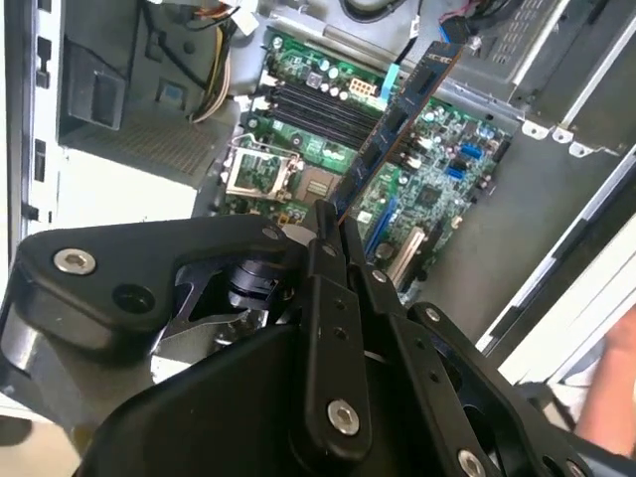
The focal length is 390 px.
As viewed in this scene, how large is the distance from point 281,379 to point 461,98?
36.2 centimetres

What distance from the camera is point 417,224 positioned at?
422 millimetres

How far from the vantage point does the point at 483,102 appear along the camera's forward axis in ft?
1.201

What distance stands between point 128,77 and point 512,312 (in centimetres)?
37.4

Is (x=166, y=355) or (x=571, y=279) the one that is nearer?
(x=571, y=279)

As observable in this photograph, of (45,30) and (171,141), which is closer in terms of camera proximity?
(45,30)

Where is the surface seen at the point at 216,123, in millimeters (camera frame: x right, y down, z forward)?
(-94, -106, 364)

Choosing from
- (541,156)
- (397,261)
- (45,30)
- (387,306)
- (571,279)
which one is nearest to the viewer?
(387,306)

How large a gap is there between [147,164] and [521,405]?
23.8cm

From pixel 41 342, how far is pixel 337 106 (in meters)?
0.324

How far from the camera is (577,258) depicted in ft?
0.852

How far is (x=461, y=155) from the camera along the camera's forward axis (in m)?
0.383

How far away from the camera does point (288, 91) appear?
345 millimetres

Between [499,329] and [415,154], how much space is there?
174mm

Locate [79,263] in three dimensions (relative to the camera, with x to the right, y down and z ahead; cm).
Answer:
(-4.2, 0.5, 6.9)

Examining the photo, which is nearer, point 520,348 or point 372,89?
point 520,348

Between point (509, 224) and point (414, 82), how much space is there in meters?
0.255

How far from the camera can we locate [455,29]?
29.4 centimetres

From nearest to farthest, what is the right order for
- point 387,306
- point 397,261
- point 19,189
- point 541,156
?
point 387,306, point 19,189, point 541,156, point 397,261

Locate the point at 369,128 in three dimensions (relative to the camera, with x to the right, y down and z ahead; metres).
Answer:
(0.048, -0.101, 0.363)

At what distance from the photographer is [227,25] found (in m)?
0.321

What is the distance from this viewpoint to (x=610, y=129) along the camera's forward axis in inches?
9.76

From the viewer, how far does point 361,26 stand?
1.110 feet
